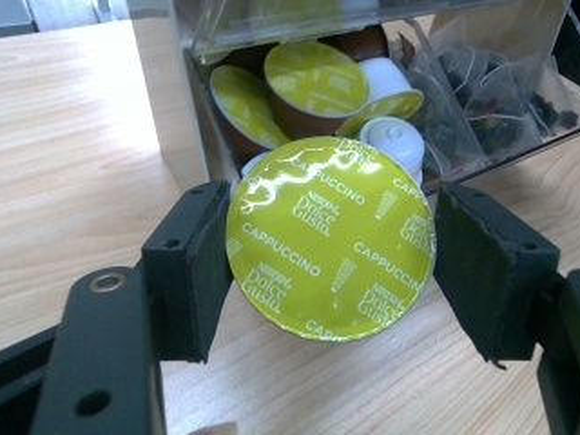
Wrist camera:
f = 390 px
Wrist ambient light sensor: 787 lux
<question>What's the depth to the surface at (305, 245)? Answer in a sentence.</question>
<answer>Relative to the camera, the surface at (305, 245) sits at a depth of 8.6 cm.</answer>
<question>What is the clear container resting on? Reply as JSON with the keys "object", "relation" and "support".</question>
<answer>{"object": "clear container", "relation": "on", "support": "light wooden surface"}</answer>
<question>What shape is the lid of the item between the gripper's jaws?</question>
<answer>The lid is round, like a flat disc.</answer>
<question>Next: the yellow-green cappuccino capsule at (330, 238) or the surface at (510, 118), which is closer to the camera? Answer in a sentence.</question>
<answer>Of the yellow-green cappuccino capsule at (330, 238) and the surface at (510, 118), the one in front from the camera's view is the yellow-green cappuccino capsule at (330, 238).</answer>
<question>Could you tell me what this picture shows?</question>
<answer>A dark gripper holds a yellow-green Nescafé Dolce Gusto cappuccino capsule in front of a clear container with more capsules and what look like mesh tea bags, on a light wooden surface.</answer>
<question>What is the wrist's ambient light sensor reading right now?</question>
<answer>787 lux</answer>
